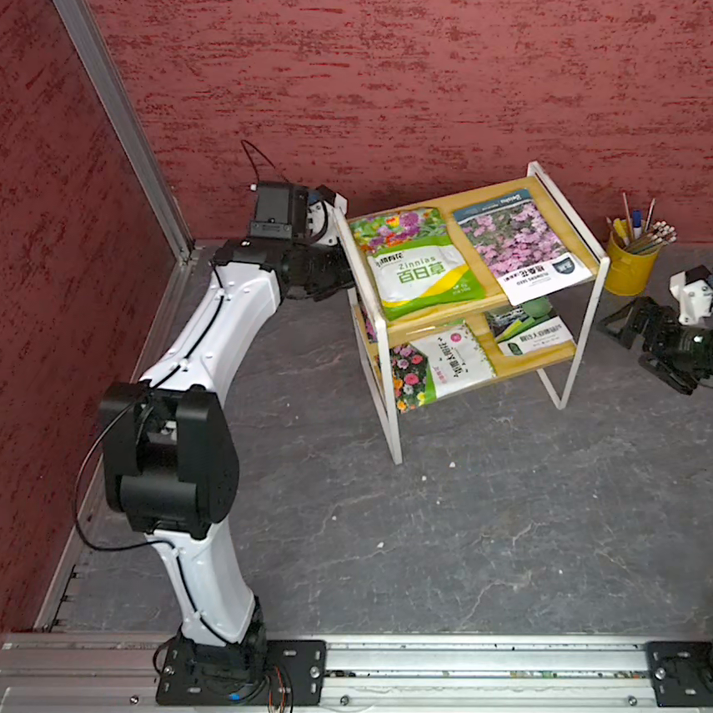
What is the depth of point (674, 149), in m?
1.10
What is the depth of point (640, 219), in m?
1.12
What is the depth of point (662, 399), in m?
1.02
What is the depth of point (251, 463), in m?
0.94
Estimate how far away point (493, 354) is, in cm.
86.5
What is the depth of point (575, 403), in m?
1.01
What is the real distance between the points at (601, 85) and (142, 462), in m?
0.86
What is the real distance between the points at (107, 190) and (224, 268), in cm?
52.1
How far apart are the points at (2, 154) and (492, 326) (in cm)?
67.9
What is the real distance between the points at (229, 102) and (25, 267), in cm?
41.0
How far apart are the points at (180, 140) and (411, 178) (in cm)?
41.8
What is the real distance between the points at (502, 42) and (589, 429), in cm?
62.6
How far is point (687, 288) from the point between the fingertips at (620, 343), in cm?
11.6
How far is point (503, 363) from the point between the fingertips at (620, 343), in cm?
16.3
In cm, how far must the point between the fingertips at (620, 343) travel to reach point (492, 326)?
18.5
